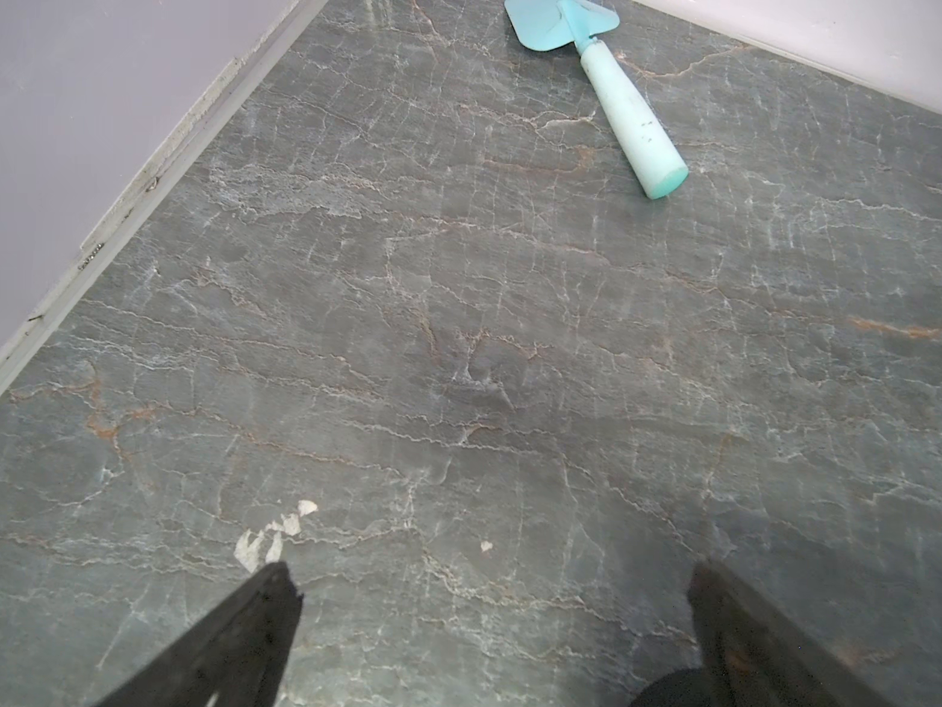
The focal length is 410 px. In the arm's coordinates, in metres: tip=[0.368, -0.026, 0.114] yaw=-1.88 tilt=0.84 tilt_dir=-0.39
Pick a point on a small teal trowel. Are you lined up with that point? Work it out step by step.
Small teal trowel: at (549, 23)
Going straight down, the gripper lands at: (466, 556)
Gap right in the picture ≈ 0.051 m
Gap up in the picture ≈ 0.307 m
Picture right, in the arm's axes = (cos(yaw), sin(yaw)) = (cos(-1.88), sin(-1.88)) = (-0.304, -0.953)
Picture up, in the arm's axes = (-sin(yaw), cos(yaw)) = (0.953, -0.304)
Move = gap right · picture right + gap up · picture up = 0.051 · (-0.304, -0.953) + 0.307 · (0.953, -0.304) = (0.277, -0.142) m
New position = tip + move = (0.368, -0.026) + (0.277, -0.142) = (0.645, -0.168) m
Distance to move = √(0.277² + (-0.142)²) = 0.311 m
Lined up (within 0.02 m)? 0.311 ≥ 0.02, so no
